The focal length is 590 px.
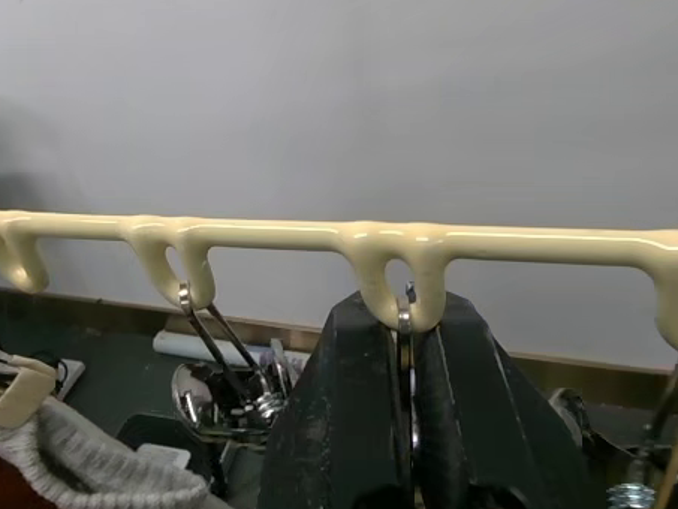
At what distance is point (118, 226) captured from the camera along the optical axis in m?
0.104

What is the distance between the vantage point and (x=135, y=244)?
0.338ft

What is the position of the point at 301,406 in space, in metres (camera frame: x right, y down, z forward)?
(-0.004, 0.018, 0.070)

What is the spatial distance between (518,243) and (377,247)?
0.062 feet

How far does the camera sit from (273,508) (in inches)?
2.40

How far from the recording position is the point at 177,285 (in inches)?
4.18

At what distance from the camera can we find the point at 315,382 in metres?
0.073

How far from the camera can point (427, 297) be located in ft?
0.269

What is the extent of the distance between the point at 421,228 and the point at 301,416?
2.9 centimetres

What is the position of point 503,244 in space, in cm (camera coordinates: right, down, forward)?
(2.2, -0.1, 7.9)

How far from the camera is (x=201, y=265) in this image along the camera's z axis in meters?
0.099

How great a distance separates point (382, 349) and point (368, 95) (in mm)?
750

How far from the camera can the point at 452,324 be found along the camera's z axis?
0.083 meters

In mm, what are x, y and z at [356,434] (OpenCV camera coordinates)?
(2, 20, 64)

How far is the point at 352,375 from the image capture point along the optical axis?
7.3 cm
